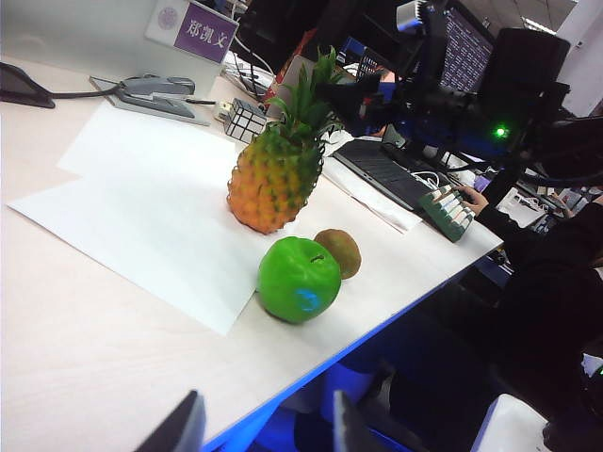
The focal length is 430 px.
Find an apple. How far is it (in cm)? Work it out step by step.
Location: (300, 273)
Edges: (274, 315), (321, 245)
Apparent span = sqrt((321 - 274)^2 + (315 - 245)^2) = 84 px
True span: about 8.0 cm
Distance = focal length * true span / apparent span = 430 * 8.0 / 84 = 41.0 cm
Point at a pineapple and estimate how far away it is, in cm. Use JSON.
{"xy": [277, 169], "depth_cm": 49.7}
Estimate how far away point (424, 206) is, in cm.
100.8
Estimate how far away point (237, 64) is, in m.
1.24
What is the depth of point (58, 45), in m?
0.63
